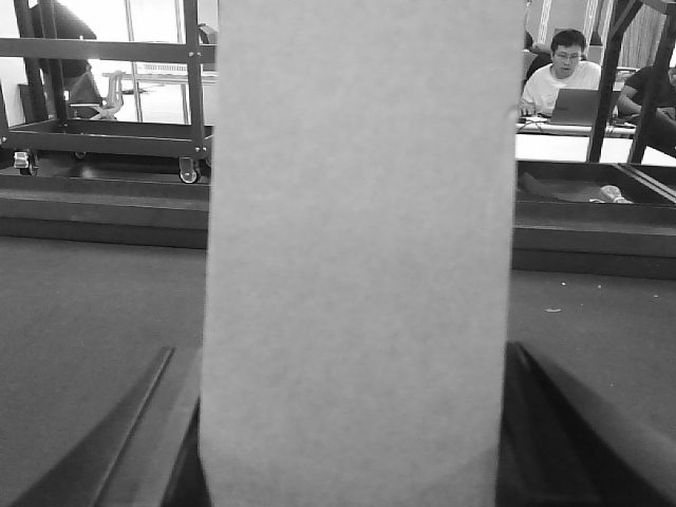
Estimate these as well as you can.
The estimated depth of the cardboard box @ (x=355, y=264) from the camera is 3.3 inches.
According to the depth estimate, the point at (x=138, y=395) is 3.5 inches from the camera.
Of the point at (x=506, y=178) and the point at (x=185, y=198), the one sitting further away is the point at (x=185, y=198).
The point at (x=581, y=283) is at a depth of 34.2 inches.
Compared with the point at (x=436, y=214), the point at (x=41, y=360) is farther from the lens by 22.4 inches.
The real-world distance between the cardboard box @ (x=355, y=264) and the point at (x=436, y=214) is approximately 0.6 inches.
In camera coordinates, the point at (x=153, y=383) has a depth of 3.6 inches.
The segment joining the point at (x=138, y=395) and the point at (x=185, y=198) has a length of 48.4 inches.
